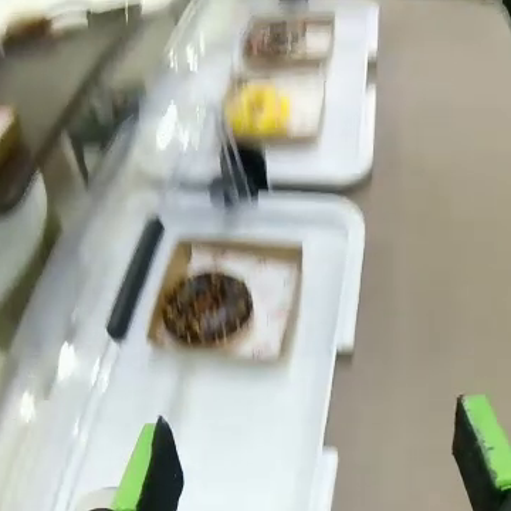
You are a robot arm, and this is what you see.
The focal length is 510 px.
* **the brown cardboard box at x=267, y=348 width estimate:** 14.5 cm
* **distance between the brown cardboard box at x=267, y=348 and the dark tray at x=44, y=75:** 37.8 cm
